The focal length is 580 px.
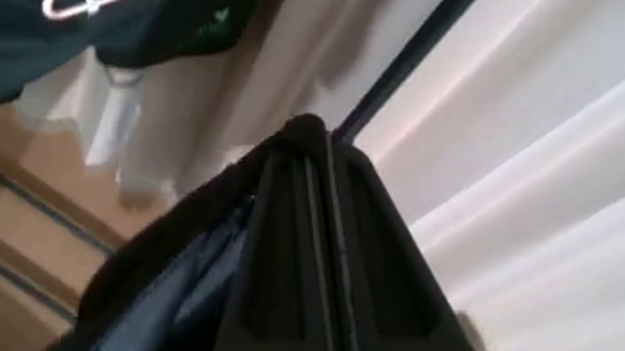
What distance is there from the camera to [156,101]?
109.3 cm

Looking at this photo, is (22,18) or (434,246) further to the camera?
(434,246)

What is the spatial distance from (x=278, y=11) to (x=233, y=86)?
0.640 feet

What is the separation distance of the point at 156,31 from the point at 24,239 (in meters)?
0.724

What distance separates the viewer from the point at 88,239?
1.271 m

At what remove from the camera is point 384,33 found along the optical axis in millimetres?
832

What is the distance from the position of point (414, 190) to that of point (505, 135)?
0.705 ft

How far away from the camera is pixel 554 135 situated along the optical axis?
0.820 metres

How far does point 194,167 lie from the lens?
122.1 centimetres

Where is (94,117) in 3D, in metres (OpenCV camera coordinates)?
(-0.465, -0.123, 1.204)

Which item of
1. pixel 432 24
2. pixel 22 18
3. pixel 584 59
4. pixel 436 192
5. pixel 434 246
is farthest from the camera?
pixel 434 246

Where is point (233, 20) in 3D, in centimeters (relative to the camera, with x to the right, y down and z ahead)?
(-11.5, -22.3, 83.3)

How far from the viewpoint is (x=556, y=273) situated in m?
1.042

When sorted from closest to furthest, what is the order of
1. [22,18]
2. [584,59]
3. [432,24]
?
[432,24]
[22,18]
[584,59]

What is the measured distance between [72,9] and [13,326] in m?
0.806

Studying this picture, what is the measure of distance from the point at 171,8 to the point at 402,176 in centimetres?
51.8

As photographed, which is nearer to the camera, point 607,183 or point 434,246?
point 607,183

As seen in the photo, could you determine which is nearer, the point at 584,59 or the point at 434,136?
the point at 584,59

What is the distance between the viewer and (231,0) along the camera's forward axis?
30.59 inches

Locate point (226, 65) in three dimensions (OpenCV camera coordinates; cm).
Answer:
(-14.9, -18.8, 99.1)

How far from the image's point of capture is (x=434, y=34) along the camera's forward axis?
0.466m

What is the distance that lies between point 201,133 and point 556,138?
646 mm

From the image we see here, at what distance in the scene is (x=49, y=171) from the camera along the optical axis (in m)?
1.309
